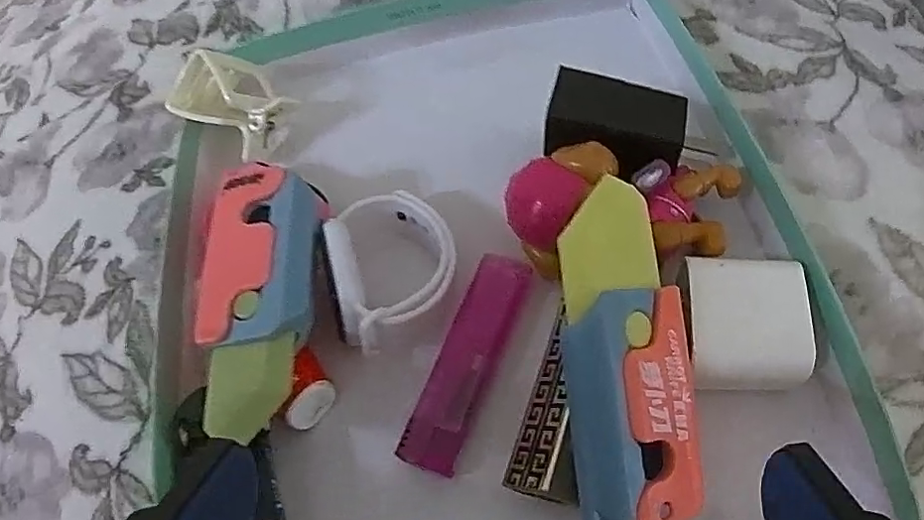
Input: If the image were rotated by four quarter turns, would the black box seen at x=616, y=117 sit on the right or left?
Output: right
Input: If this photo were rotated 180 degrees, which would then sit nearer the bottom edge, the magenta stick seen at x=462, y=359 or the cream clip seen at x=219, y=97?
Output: the cream clip
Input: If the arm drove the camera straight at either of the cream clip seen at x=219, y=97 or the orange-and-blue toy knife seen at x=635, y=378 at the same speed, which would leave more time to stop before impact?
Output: the cream clip
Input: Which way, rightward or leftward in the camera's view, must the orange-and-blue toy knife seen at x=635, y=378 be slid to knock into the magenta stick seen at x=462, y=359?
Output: leftward
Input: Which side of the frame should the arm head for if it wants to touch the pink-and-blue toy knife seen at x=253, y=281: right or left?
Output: left
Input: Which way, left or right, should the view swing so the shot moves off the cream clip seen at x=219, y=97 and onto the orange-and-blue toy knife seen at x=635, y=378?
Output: right
